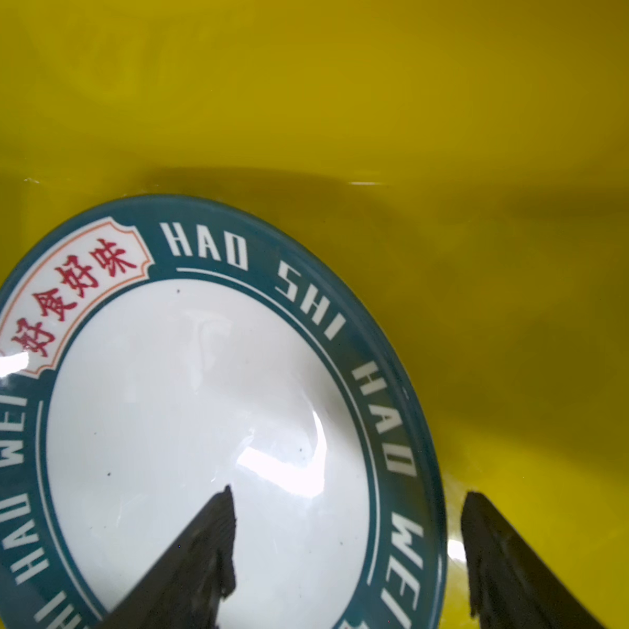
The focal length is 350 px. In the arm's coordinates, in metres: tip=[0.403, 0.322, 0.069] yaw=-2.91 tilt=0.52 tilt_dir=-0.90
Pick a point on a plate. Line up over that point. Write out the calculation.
Plate: pixel (181, 365)
Spot straight below the gripper: (359, 467)
Gap right in the image ≈ -0.071 m
Gap up in the image ≈ 0.029 m
Image right, in the arm's axes = (cos(yaw), sin(yaw)) = (cos(-2.91), sin(-2.91)) = (-0.973, -0.230)
Image up, in the arm's axes = (-sin(yaw), cos(yaw)) = (0.230, -0.973)
Move = gap right · image right + gap up · image up = -0.071 · (-0.973, -0.230) + 0.029 · (0.230, -0.973) = (0.076, -0.012) m
Target = tip + move = (0.403, 0.322) + (0.076, -0.012) = (0.479, 0.310) m
Distance to move = √(0.076² + (-0.012)²) = 0.077 m
Already lined up (within 0.02 m)? 0.077 ≥ 0.02, so no
